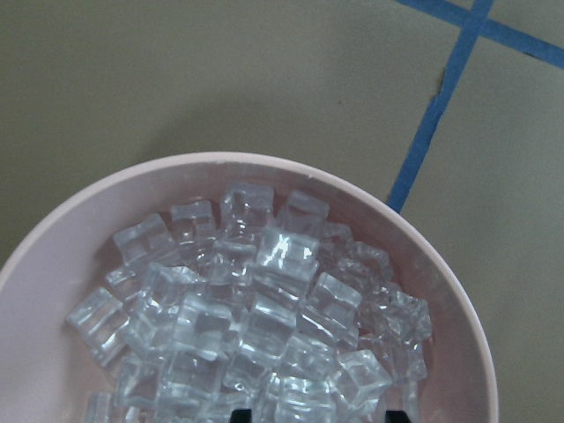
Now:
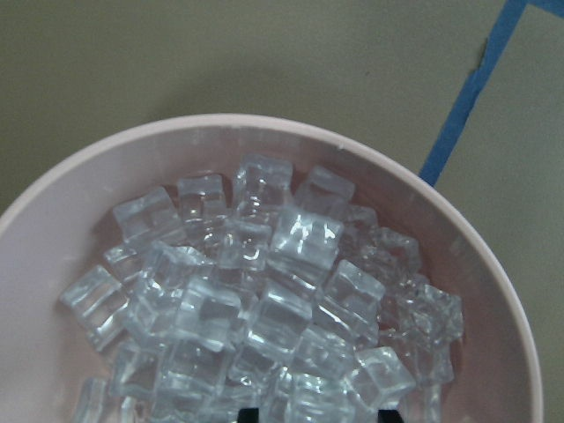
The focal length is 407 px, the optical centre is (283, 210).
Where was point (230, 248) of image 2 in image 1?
[220, 267]
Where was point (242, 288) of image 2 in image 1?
[233, 302]
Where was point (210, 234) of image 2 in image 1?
[202, 255]
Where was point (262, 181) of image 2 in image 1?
[246, 205]
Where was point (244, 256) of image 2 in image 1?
[233, 273]
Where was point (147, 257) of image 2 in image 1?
[146, 278]
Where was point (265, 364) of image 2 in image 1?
[256, 370]
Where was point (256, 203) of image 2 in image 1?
[242, 225]
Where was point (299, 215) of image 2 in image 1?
[280, 235]
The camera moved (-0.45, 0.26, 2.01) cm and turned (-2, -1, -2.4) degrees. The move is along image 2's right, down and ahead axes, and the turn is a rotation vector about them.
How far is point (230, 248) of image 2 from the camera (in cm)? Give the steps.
Same point in image 1: (220, 267)
Lens distortion: small
With the camera's turn undone = (220, 267) rotated by (2, 1, 2.4) degrees = (225, 250)
Disparity in x = 225 - 230 = -5 px, too small to triangulate
Estimated depth ~ 16.4 cm
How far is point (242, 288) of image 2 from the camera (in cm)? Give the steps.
Same point in image 1: (233, 302)
Lens distortion: small
With the camera's turn undone = (233, 302) rotated by (2, 1, 2.4) degrees = (237, 285)
Disparity in x = 237 - 242 = -5 px, too small to triangulate
Estimated depth ~ 16.7 cm
